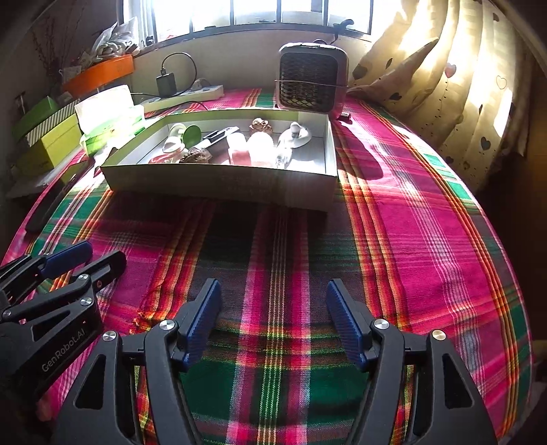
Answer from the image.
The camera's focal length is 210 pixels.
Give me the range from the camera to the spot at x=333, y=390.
0.083 m
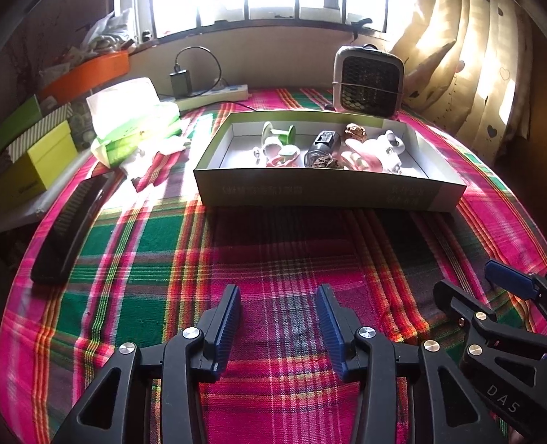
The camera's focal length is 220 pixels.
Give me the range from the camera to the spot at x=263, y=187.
0.160 m
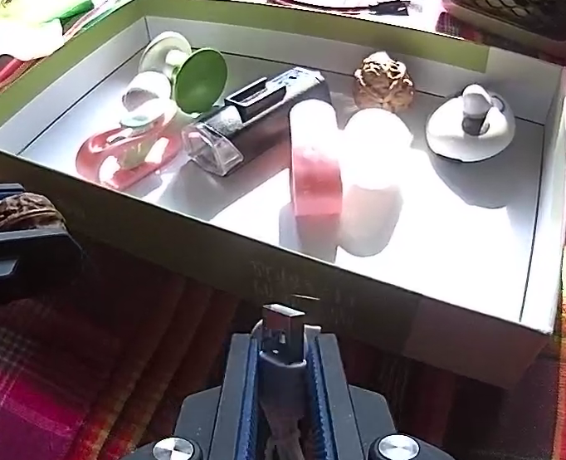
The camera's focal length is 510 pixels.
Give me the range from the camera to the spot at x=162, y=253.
0.171 m
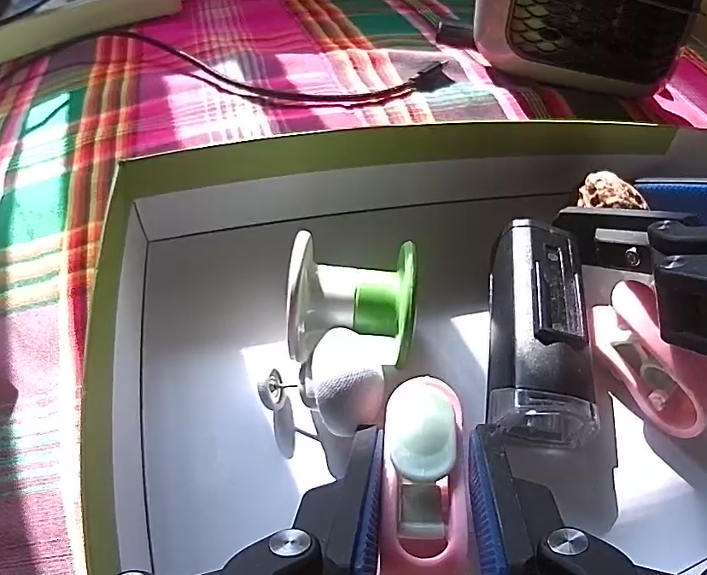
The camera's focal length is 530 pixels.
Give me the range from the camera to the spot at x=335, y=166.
0.162 m
